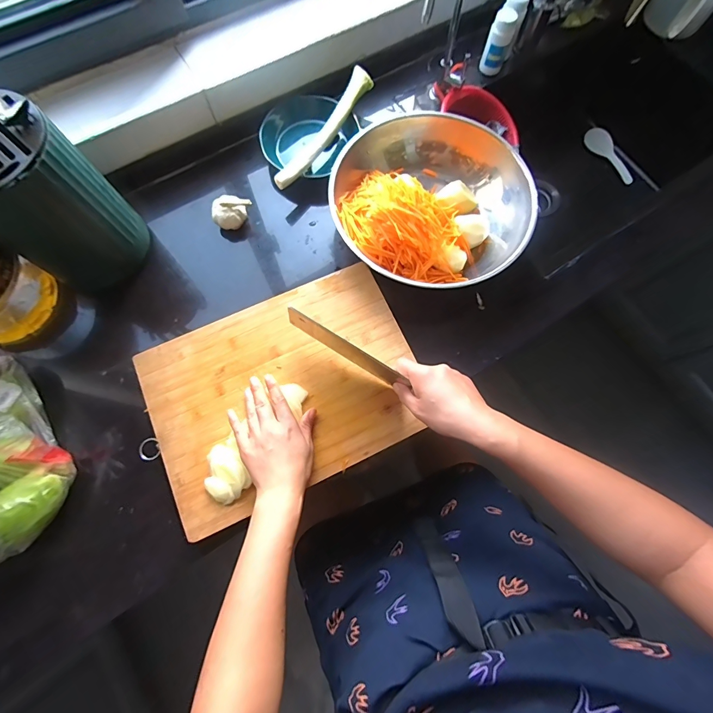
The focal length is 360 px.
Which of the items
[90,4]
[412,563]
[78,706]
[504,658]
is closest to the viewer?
[504,658]

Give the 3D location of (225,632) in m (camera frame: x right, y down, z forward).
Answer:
(-0.115, 0.243, 0.317)

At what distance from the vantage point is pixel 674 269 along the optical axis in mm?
1006

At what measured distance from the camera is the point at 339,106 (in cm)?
62.1

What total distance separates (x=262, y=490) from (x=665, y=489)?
164.2cm

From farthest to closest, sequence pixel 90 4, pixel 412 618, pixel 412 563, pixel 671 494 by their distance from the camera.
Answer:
1. pixel 671 494
2. pixel 90 4
3. pixel 412 563
4. pixel 412 618

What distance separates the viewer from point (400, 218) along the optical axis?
0.502 m

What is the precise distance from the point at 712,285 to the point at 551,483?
1.003 meters

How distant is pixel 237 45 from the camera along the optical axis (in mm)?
592

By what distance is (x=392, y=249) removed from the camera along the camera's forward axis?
53.2cm

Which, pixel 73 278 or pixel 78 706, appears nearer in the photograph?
pixel 73 278

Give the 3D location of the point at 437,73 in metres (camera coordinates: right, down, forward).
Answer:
(0.159, -0.552, 0.702)

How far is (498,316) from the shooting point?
567 mm

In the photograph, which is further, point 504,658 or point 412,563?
point 412,563

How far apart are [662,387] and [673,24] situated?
3.388ft

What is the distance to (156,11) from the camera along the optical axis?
541 millimetres

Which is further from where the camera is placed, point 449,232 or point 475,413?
point 449,232

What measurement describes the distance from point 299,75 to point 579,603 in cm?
86.5

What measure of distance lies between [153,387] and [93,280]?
0.650ft

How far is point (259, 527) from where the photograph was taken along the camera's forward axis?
38.5cm

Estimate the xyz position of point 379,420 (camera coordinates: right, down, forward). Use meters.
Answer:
(0.031, 0.089, 0.500)

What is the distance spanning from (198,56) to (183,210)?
244mm

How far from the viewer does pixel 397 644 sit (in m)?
0.366
